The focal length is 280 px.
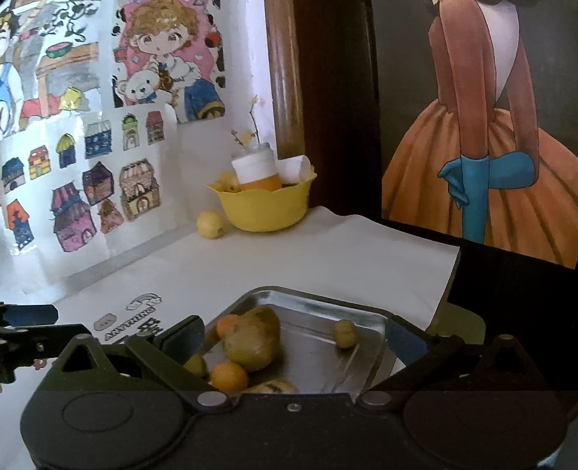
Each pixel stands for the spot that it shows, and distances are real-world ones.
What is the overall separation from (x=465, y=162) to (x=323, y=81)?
0.393 meters

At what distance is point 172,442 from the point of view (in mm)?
36

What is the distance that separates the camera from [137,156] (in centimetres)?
44.9

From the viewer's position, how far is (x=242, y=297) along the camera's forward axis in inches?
13.96

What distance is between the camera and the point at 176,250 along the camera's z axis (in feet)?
1.681

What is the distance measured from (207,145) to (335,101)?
34.1 centimetres

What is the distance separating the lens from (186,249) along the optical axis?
514mm

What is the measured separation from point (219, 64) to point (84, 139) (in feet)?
1.098

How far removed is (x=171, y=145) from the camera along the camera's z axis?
49.9 cm

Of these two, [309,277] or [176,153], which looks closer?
[309,277]

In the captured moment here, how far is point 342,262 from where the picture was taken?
1.398 feet

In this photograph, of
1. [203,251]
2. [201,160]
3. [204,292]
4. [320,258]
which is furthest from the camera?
[201,160]

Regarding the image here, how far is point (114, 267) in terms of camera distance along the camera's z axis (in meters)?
0.452

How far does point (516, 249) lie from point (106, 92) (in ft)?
3.098

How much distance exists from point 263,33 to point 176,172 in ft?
1.258

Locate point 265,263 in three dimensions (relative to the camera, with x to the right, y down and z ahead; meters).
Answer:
(-0.038, 0.046, 0.447)

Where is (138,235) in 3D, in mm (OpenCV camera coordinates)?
(-284, -3, 477)

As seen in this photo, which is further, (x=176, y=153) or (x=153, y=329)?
(x=176, y=153)

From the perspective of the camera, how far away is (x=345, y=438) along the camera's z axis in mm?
39

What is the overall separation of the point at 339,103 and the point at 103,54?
0.570 metres

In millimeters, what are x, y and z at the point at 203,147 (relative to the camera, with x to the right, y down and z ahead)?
(-181, -188, 561)

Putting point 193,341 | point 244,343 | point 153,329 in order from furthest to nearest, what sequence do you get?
point 153,329 → point 244,343 → point 193,341

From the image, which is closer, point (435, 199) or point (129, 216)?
point (129, 216)
